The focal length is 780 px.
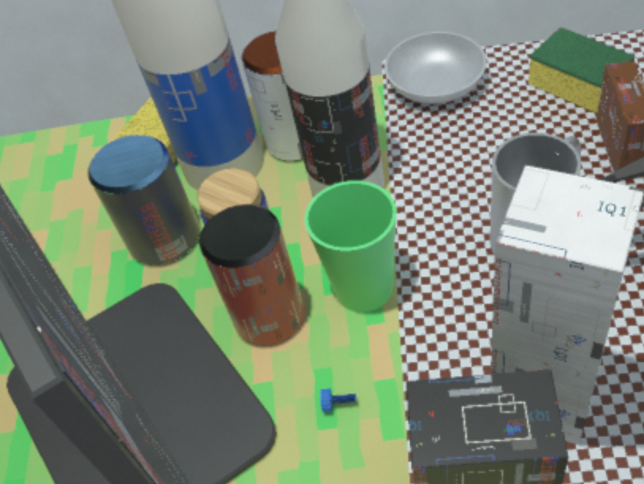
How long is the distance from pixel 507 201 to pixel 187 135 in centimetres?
31.6

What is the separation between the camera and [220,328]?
721 mm

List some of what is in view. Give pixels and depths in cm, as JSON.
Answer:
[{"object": "box", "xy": [486, 464], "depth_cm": 42.4}, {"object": "can", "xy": [253, 274], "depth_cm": 61.9}]

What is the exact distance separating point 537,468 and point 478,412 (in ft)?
0.148

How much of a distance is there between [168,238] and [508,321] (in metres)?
0.367

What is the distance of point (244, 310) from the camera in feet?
2.150

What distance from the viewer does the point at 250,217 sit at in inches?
25.01

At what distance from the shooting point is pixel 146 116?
2.881ft

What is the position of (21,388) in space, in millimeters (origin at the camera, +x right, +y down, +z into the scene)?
(-263, 129, 700)

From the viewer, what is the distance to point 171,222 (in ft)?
2.441

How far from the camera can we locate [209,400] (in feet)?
2.170

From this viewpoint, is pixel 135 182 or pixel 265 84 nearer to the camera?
pixel 135 182

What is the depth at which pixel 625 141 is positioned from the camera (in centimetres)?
72.1

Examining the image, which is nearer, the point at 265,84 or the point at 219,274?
the point at 219,274

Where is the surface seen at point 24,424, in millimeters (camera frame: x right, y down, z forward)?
(-253, 156, 677)

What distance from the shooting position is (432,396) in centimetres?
45.5

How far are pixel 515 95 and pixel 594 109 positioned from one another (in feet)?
0.288
